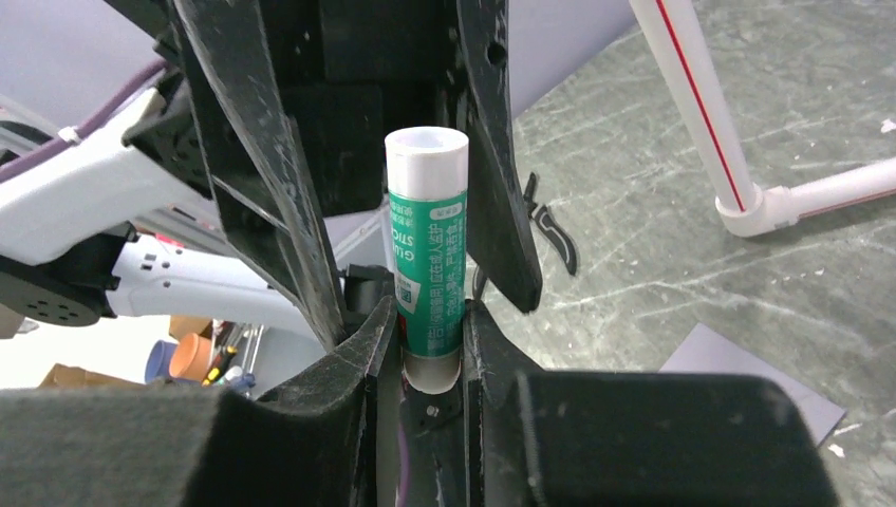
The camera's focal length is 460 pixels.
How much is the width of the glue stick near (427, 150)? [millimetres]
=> Just about 18 millimetres.
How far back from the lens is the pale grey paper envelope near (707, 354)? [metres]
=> 0.372 metres from the camera.
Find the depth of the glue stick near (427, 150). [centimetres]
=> Somewhere near 10.1 centimetres.
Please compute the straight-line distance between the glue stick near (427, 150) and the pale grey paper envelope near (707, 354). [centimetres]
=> 35.9 centimetres
